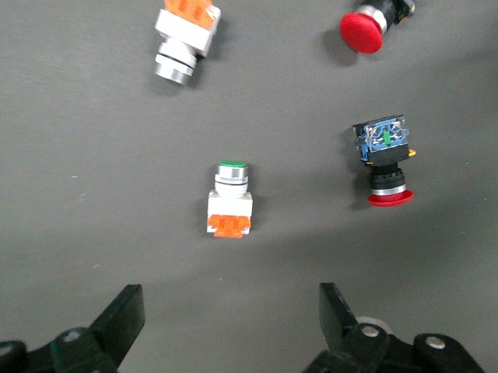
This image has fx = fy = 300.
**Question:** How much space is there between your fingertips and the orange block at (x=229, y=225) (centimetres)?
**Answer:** Estimated at 9.8 cm.

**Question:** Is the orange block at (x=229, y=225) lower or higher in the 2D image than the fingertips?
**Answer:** In the 2D image, the orange block at (x=229, y=225) appears higher than the fingertips.

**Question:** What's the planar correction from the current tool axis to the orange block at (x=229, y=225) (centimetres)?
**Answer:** Move the gripper 0.9 cm left and 2.3 cm up.

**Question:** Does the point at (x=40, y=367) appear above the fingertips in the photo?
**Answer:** No.

